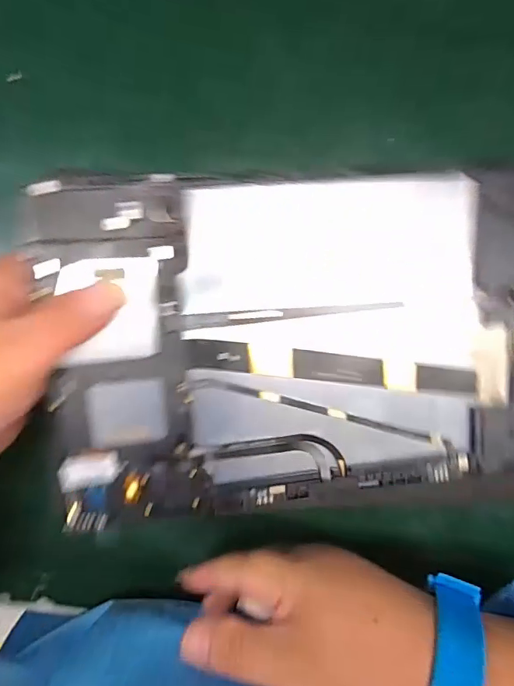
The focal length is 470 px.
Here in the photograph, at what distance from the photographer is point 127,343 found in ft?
0.66

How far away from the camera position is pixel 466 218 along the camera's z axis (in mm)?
224

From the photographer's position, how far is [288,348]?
8.57 inches

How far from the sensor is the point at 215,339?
20.9 cm

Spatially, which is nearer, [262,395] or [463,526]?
[262,395]

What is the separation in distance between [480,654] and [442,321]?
0.458ft

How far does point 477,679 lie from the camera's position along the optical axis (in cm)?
17.6

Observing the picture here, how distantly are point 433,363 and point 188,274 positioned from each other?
0.12 m

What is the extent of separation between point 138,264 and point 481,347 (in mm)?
167

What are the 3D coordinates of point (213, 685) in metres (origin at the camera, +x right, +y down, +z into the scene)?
(-0.020, 0.155, 0.205)

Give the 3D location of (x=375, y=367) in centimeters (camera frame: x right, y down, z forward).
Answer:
(5.6, 1.2, 22.4)

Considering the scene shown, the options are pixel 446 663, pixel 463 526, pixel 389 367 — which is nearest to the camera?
pixel 446 663

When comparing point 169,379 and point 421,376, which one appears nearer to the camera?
point 169,379

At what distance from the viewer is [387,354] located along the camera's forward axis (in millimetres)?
224

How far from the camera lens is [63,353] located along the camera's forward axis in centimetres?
19.1

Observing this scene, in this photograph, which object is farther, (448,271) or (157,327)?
(448,271)

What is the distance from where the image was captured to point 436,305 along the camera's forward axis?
0.23 metres

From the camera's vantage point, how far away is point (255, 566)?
0.22m

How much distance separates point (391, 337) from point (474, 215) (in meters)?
0.07

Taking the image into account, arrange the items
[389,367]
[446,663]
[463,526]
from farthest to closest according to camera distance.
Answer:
[463,526] > [389,367] > [446,663]

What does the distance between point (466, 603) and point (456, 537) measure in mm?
71

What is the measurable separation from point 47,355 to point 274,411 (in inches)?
4.01

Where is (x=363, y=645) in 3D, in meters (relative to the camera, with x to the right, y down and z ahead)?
(0.043, 0.124, 0.188)
